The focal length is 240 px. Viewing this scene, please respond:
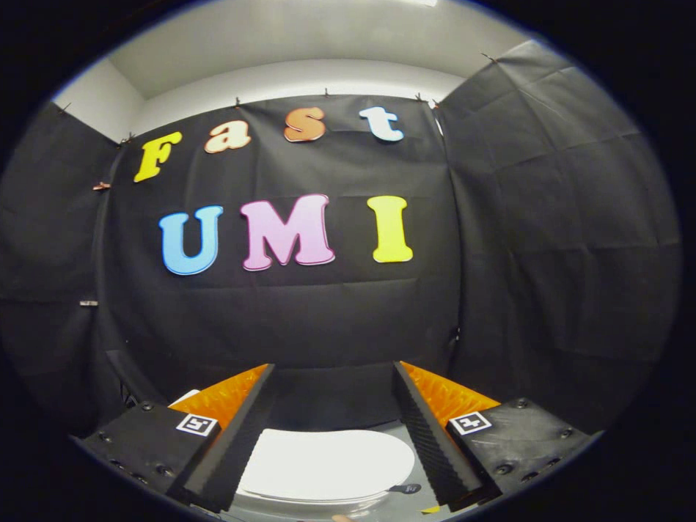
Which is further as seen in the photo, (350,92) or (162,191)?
(350,92)

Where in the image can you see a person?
[342,519]

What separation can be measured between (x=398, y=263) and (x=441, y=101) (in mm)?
1129

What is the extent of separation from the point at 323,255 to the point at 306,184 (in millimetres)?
342

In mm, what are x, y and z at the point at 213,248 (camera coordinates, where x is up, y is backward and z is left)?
(58, -819, 515)

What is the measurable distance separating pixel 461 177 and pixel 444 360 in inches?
37.19

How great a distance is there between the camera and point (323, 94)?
104.0 cm

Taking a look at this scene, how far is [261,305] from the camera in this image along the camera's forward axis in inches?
31.80

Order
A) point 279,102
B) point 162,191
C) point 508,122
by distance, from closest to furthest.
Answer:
point 508,122 → point 162,191 → point 279,102

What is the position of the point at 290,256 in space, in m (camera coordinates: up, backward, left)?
(0.021, -0.853, 0.210)

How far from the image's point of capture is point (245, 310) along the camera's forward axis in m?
0.797

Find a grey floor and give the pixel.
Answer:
[401,436]

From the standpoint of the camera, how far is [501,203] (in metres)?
0.772

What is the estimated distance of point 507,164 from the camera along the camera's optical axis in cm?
71.5

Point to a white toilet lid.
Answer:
(325, 464)

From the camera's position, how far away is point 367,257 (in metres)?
0.886

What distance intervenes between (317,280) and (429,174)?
0.729m

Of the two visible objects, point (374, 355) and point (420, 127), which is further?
point (420, 127)

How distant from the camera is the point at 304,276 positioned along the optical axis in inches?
33.29

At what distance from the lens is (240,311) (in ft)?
2.605
